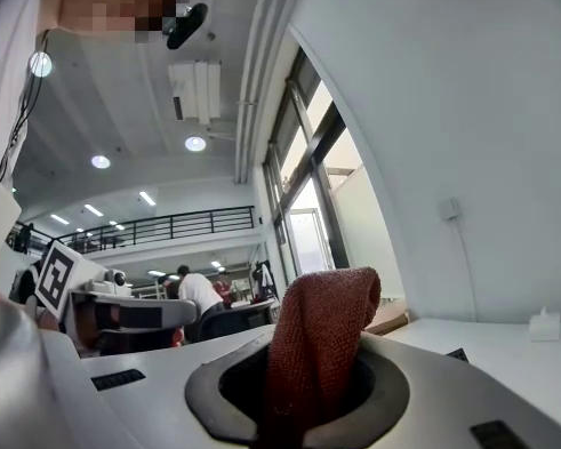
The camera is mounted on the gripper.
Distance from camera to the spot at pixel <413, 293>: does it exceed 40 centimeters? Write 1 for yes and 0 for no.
1
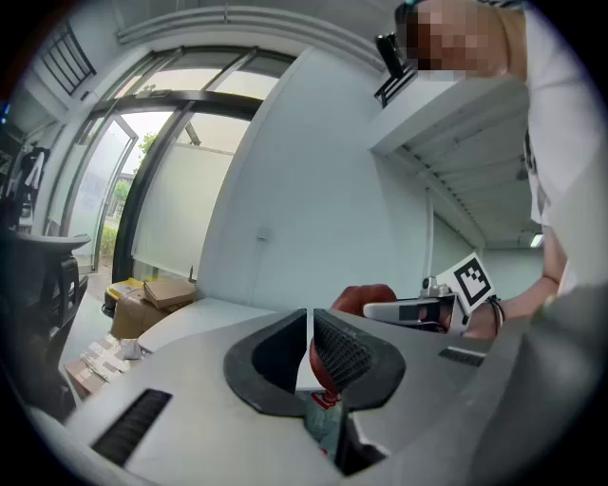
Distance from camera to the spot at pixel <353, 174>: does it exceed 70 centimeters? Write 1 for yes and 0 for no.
1
